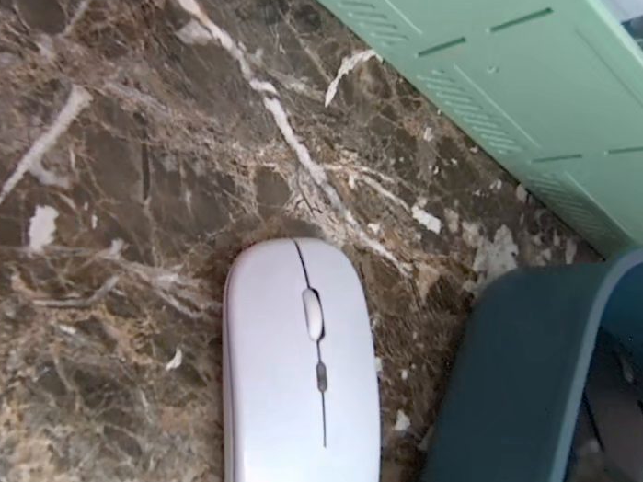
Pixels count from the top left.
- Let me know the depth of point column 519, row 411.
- 230 millimeters
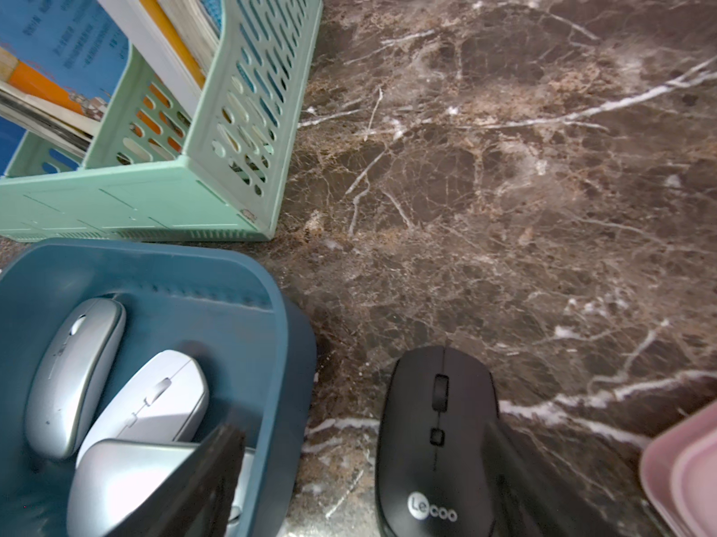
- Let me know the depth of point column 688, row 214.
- 167 millimeters
